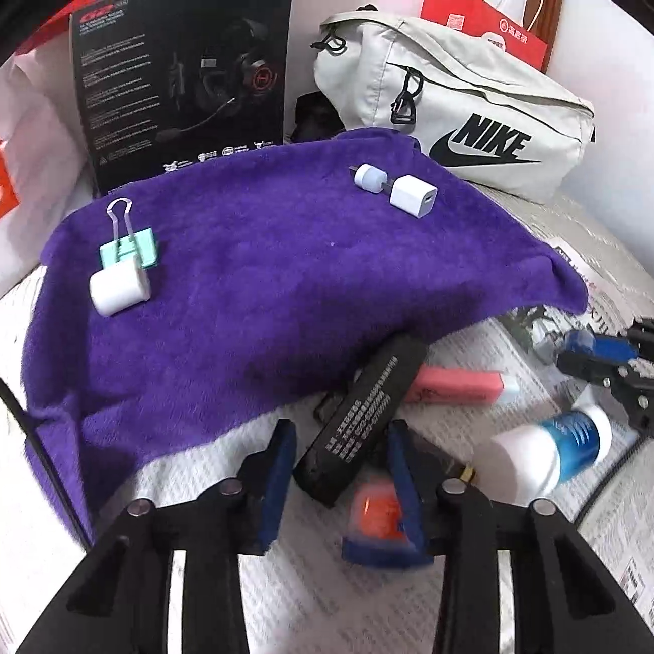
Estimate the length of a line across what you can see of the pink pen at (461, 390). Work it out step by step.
Actual size: about 1.7 cm
Opposite edges: (461, 404), (463, 369)
Apparent size = sqrt((463 - 461)^2 + (404 - 369)^2) = 35 px
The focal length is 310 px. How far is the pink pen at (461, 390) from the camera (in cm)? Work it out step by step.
Depth = focal length * actual size / apparent size = 310 * 1.7 / 35 = 15.1 cm
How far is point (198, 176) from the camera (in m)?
0.208
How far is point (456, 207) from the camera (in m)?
0.234
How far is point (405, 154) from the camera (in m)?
0.255
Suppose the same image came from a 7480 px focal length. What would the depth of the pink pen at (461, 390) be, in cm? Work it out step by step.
Depth = focal length * actual size / apparent size = 7480 * 1.7 / 35 = 363.3 cm
